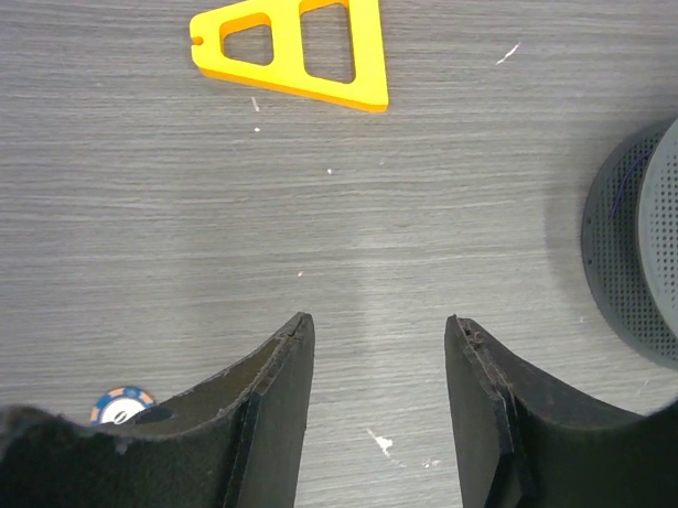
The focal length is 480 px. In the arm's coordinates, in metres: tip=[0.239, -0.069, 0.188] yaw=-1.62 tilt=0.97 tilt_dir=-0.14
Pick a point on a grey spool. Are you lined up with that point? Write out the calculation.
Grey spool: pixel (627, 307)
Where the gripper would land if lowered vertically: (352, 314)
Error right in the picture ≈ 0.200 m
Error up in the picture ≈ 0.006 m
Picture right, in the arm's axes = (cos(yaw), sin(yaw)) = (cos(-1.62), sin(-1.62)) = (-0.049, -0.999)
Picture up, in the arm's axes = (-sin(yaw), cos(yaw)) = (0.999, -0.049)
Move = error right × picture right + error up × picture up = 0.200 × (-0.049, -0.999) + 0.006 × (0.999, -0.049) = (-0.004, -0.200) m
Goal = tip + move = (0.239, -0.069) + (-0.004, -0.200) = (0.235, -0.269) m
Distance to move = √((-0.004)² + (-0.200)²) = 0.200 m
Lined up (within 0.02 m)? 0.200 ≥ 0.02, so no
